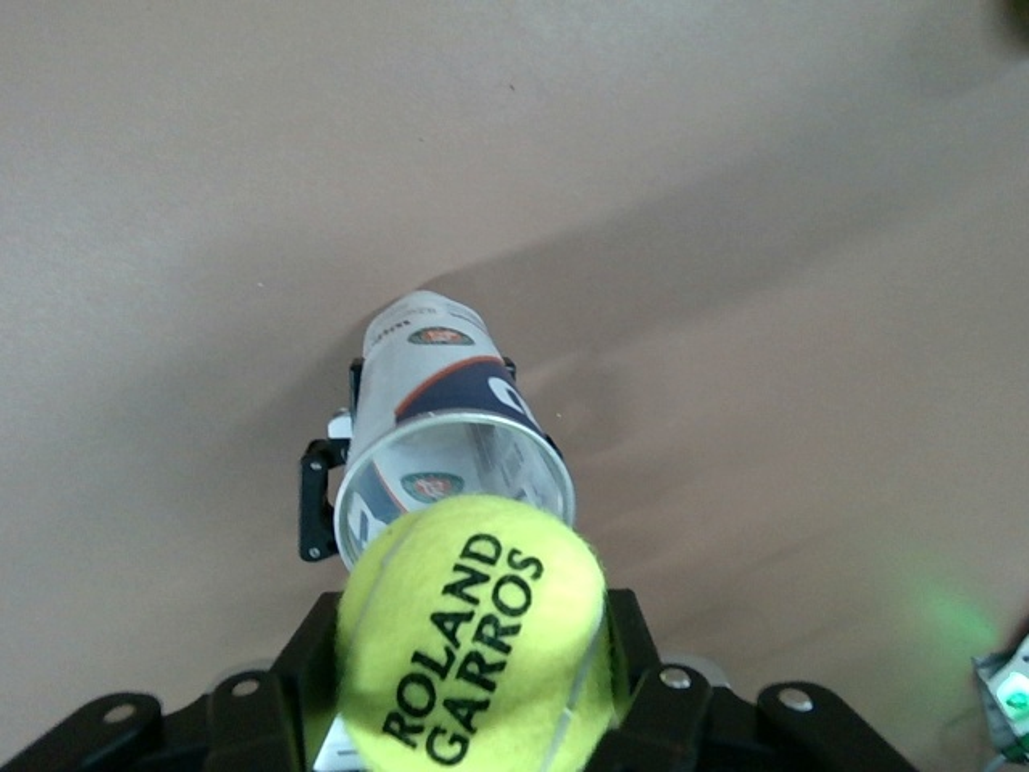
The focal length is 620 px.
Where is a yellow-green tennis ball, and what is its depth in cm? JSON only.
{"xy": [476, 658], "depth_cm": 11.6}
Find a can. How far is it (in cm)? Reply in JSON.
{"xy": [444, 422], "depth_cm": 18.9}
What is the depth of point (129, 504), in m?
0.398
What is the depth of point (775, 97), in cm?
34.9
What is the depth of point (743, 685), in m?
0.536
